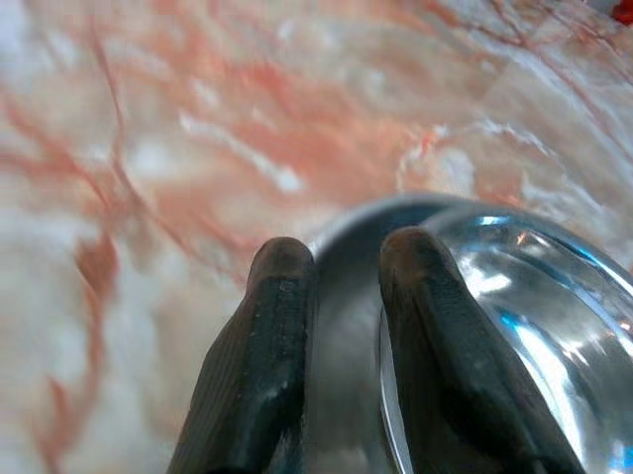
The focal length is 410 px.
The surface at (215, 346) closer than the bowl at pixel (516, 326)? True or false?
true
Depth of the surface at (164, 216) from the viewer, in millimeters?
176 mm
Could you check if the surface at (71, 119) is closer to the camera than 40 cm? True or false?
true
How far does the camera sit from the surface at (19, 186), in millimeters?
162 mm
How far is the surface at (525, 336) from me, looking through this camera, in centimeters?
17.5 cm
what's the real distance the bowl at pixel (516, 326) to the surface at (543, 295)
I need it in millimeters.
18 mm
